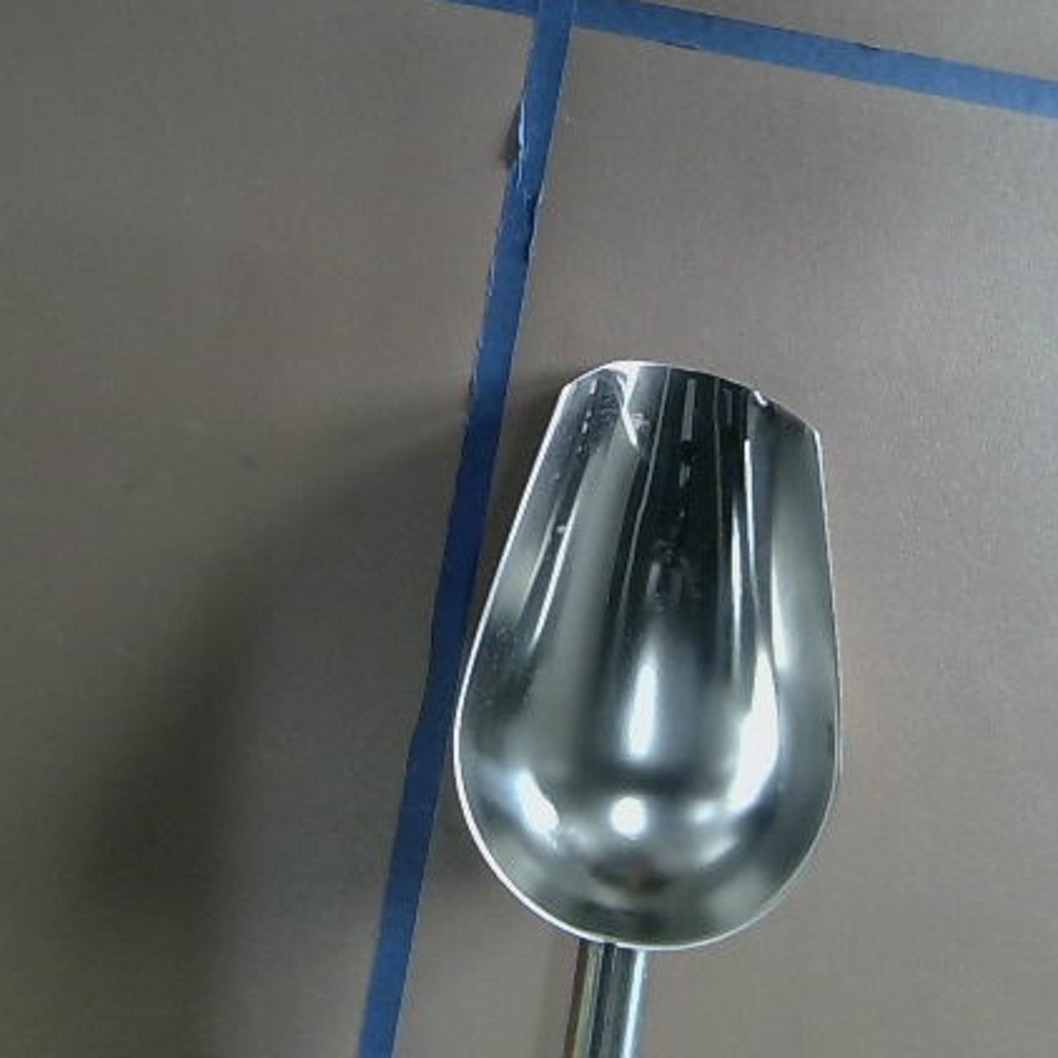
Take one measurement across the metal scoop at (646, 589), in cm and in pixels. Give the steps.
Real size ≈ 15.2 cm
Endpoints: (646, 364), (646, 953)
Size in pixels = 953 - 364 = 589 px
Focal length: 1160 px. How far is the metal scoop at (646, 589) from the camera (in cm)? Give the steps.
Distance = focal length × real size / size in pixels = 1160 × 15.2 / 589 = 29.9 cm
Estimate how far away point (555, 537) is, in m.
0.307
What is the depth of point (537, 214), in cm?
32.2
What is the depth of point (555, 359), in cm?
32.5
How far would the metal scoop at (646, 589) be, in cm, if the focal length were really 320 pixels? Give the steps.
Distance = focal length × real size / size in pixels = 320 × 15.2 / 589 = 8.3 cm
